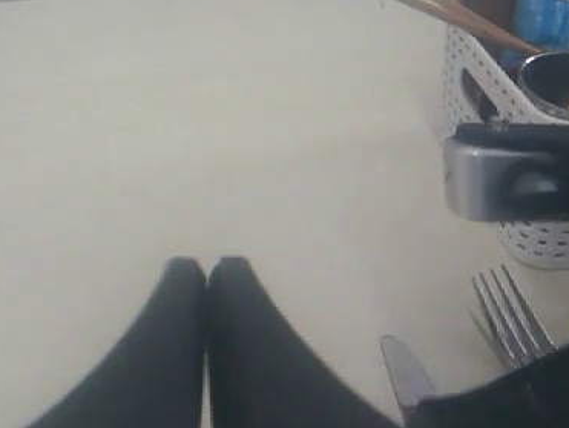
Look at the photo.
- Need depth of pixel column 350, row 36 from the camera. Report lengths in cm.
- approx. 58.9 centimetres
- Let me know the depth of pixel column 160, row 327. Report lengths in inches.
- approx. 3.6 inches
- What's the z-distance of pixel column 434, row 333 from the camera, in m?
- approx. 0.363 metres
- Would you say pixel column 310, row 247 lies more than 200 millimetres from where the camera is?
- yes
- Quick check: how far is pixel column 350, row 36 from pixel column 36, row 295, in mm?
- approx. 330 millimetres
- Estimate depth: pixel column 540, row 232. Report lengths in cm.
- approx. 38.2 centimetres
